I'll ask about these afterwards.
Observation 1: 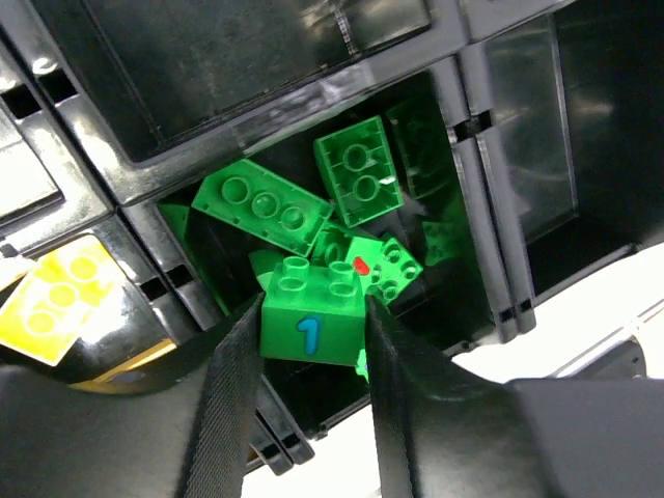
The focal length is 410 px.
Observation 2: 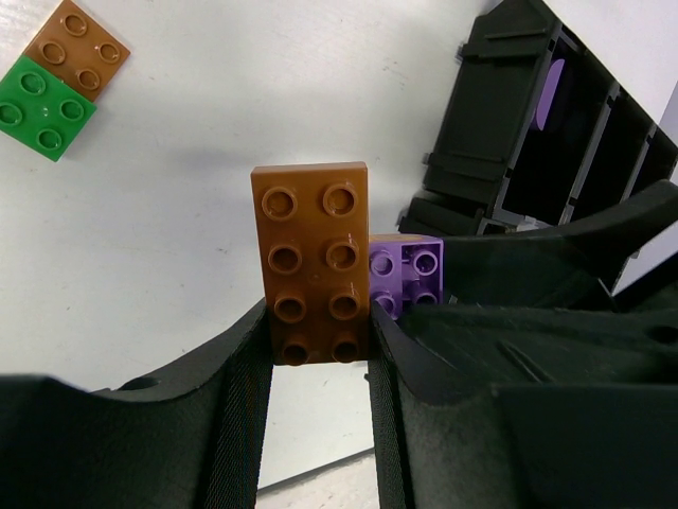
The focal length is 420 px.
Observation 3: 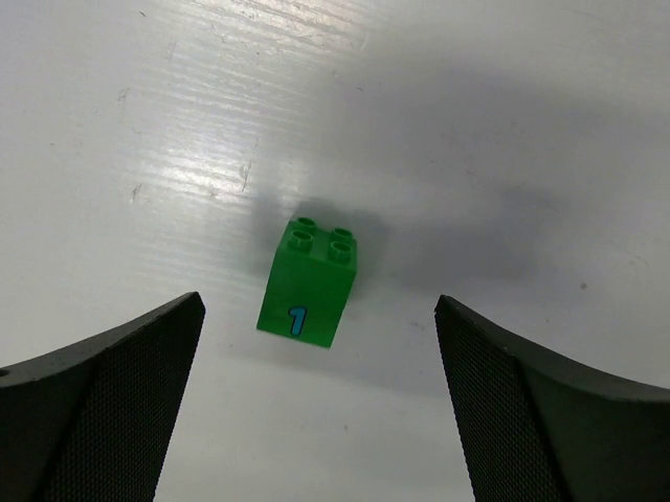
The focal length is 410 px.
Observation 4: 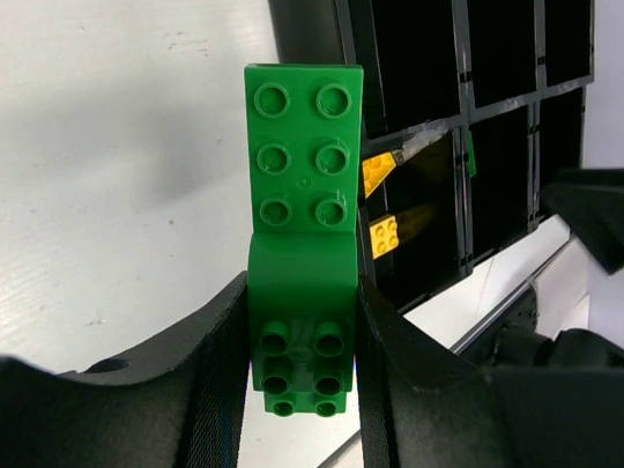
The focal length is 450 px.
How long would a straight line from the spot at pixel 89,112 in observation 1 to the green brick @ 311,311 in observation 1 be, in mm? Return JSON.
{"answer_mm": 85}
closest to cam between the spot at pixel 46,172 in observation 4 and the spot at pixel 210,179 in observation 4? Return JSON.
{"answer": "spot at pixel 46,172 in observation 4"}
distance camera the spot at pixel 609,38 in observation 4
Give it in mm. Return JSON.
{"answer_mm": 594}
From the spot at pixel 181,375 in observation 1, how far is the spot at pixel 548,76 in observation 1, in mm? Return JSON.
{"answer_mm": 255}
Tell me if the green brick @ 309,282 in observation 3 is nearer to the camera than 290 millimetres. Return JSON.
{"answer": true}
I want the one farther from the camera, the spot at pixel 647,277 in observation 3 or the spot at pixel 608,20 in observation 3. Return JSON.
{"answer": "spot at pixel 647,277 in observation 3"}
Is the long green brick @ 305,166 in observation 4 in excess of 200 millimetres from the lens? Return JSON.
{"answer": false}
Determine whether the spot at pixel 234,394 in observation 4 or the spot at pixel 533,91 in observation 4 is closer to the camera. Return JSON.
{"answer": "spot at pixel 234,394 in observation 4"}
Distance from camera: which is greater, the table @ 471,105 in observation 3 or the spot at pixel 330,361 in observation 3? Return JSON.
{"answer": "spot at pixel 330,361 in observation 3"}
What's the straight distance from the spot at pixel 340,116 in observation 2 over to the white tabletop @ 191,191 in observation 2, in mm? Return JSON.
{"answer_mm": 117}
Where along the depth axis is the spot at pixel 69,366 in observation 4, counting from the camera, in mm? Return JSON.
{"answer_mm": 275}
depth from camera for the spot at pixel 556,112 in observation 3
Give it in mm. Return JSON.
{"answer_mm": 155}
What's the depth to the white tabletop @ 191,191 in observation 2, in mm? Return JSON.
{"answer_mm": 251}
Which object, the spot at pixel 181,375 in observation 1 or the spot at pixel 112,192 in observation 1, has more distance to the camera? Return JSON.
{"answer": "spot at pixel 112,192 in observation 1"}
